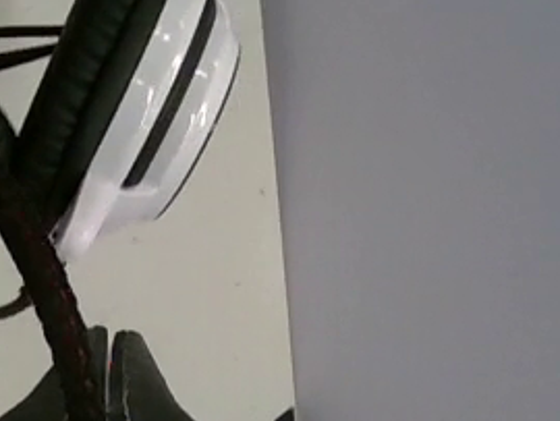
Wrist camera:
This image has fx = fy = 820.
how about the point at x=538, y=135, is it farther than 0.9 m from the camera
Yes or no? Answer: No.
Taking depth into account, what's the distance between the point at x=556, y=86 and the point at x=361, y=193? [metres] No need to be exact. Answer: The estimated distance from the point at x=361, y=193 to the point at x=556, y=86 is 0.17 m.
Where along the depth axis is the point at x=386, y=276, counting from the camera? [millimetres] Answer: The point at x=386, y=276 has a depth from the camera of 678 mm.
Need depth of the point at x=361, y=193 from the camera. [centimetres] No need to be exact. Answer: Measured from the camera, the point at x=361, y=193 is 67 cm away.
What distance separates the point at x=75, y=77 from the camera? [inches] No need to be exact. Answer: In this image, the depth of the point at x=75, y=77 is roughly 9 in.
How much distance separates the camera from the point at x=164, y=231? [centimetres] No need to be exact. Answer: In camera coordinates, the point at x=164, y=231 has a depth of 59 cm.
